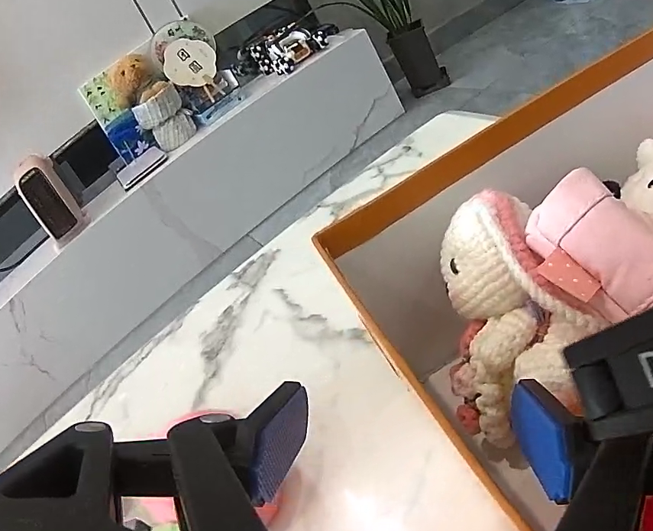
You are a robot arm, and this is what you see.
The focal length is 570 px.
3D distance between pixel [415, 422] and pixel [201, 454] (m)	0.22
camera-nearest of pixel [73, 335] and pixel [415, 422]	pixel [415, 422]
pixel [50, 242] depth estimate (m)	1.44
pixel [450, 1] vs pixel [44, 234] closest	pixel [44, 234]
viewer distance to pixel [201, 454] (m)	0.09
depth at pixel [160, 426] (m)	0.41
